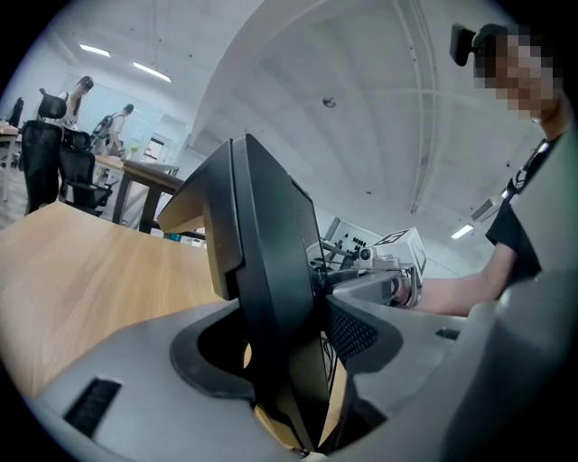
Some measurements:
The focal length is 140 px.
Q1. I'd like the distance from the camera to the telephone seen at (262, 263). Measure in metres. Tell me briefly.
A1. Around 0.08 meters.

Q2. Which sits further from the lens, point (384, 276) or point (165, 285)? Answer in a sentence.
A2. Point (165, 285) is more distant.

Q3. Where along the depth axis is point (396, 162), counting from the camera, in metres? Answer in a sentence.
A3. The depth is 2.76 meters.

